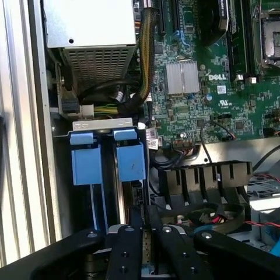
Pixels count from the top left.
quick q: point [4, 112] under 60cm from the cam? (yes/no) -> Yes.
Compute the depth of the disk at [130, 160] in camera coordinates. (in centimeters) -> 17.4cm.
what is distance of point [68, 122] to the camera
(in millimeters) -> 195mm.
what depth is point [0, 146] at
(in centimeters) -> 29.5cm.
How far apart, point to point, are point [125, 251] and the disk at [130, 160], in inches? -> 3.6in.
